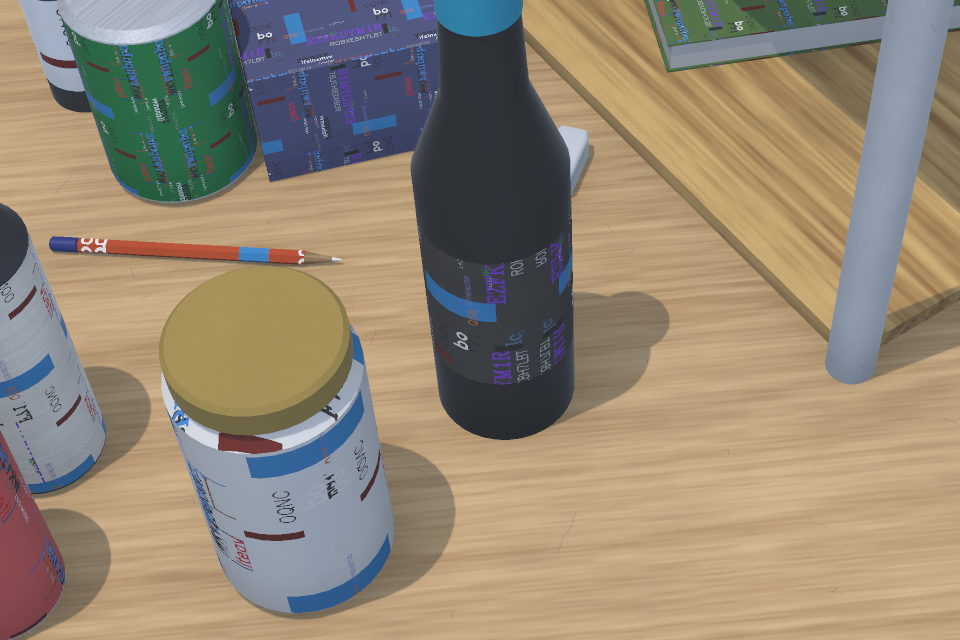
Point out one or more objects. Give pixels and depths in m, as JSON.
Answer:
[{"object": "box", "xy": [336, 78], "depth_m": 0.770}, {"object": "pencil", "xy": [187, 251], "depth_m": 0.777}]

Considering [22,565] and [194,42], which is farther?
[194,42]

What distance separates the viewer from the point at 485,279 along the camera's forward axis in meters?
0.624

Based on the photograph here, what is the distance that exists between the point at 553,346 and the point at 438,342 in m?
0.047

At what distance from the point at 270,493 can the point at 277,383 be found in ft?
0.158

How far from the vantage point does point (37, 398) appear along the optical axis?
2.147ft

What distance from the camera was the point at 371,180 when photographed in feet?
2.651

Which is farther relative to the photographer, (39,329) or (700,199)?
(700,199)

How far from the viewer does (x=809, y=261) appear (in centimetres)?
74.8

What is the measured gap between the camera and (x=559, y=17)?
0.861m

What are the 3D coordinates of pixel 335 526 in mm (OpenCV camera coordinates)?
(-54, 77, 615)

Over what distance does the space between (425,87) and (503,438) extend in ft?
0.606

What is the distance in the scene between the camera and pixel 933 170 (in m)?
0.779

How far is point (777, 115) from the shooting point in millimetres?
807

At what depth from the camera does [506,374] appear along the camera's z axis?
671 mm

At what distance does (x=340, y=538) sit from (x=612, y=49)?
0.335 metres

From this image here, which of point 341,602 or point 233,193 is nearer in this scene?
point 341,602

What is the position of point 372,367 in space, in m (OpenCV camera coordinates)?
(-0.048, 0.021, 0.736)
